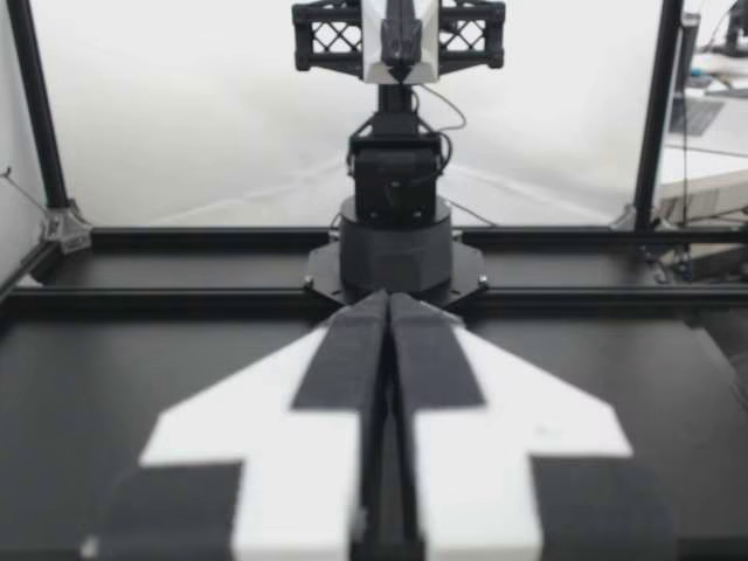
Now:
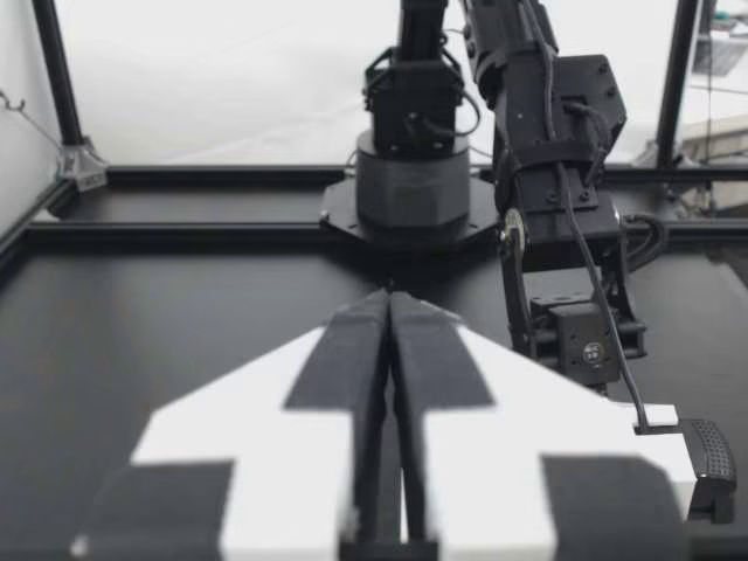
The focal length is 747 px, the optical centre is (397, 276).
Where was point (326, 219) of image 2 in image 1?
[310, 284]
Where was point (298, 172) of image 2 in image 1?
[282, 234]
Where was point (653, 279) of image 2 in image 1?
[633, 346]
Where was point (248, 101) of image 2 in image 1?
[233, 163]
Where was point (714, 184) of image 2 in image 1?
[692, 246]
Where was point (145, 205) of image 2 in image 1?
[129, 268]
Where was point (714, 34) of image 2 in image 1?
[689, 92]
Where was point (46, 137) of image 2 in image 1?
[31, 201]
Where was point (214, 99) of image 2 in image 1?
[199, 162]
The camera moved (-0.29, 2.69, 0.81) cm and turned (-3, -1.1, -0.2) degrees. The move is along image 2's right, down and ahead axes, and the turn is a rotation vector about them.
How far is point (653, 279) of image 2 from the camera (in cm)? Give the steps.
In image 1: (633, 346)
Lens distortion: small
Without the rotation = (633, 346) rotated by (3, 1.1, 0.2) degrees = (648, 308)
Parallax in y = 308 - 279 = 29 px
Pixels from centre = 308 - 276 = 32 px
Depth = (focal length × move down - pixels from centre × move ahead) / parallax = (747 × 2.69 - 32 × 0.81) / 29 = (2009.43 - 25.92) / 29 = 1983.51 / 29 = 68.4 cm
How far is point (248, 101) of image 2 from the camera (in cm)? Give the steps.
In image 1: (233, 163)
Lens distortion: small
Without the rotation = (233, 163) rotated by (3, 1.1, 0.2) degrees = (247, 123)
Parallax in y = 123 - 101 = 22 px
Pixels from centre = 123 - 276 = -153 px
Depth = (focal length × move down - pixels from centre × move ahead) / parallax = (747 × 2.69 - (-153) × 0.81) / 22 = (2009.43 - (-123.93)) / 22 = 2133.36 / 22 = 97.0 cm
